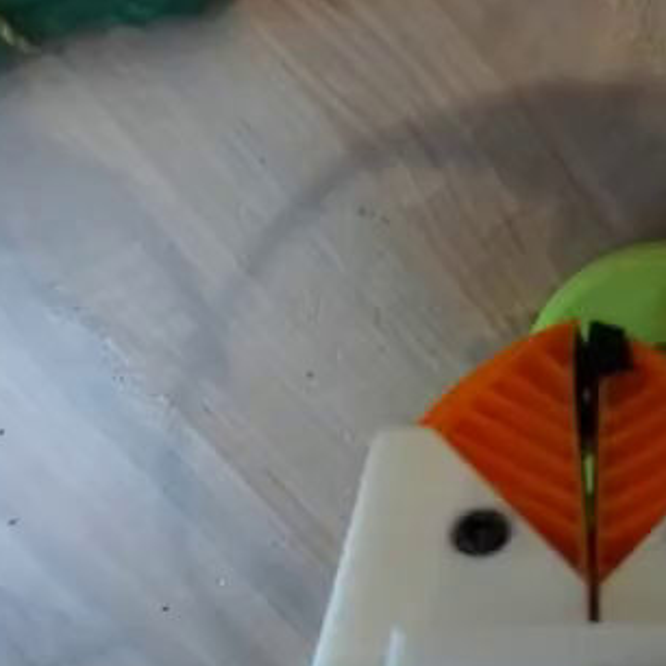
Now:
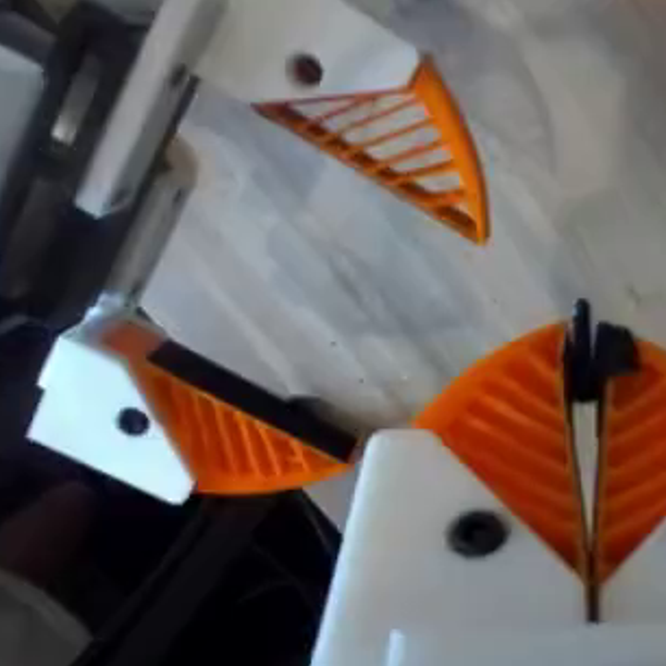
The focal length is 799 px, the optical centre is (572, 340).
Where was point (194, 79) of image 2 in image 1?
out of view
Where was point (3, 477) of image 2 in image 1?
out of view
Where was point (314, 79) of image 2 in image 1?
out of view
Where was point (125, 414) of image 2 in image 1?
out of view
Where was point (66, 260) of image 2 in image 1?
out of view
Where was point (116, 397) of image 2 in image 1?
out of view
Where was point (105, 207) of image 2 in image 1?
out of view
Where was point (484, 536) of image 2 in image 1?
on the gripper
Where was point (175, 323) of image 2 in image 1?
out of view
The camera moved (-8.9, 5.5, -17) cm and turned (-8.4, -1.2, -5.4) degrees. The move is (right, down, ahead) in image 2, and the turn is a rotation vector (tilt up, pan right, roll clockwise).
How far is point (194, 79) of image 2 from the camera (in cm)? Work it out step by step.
In image 1: out of view, so can't triangulate
Estimated depth ≈ 22.2 cm
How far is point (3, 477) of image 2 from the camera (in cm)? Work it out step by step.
In image 1: out of view, so can't triangulate
Estimated depth ≈ 134.6 cm
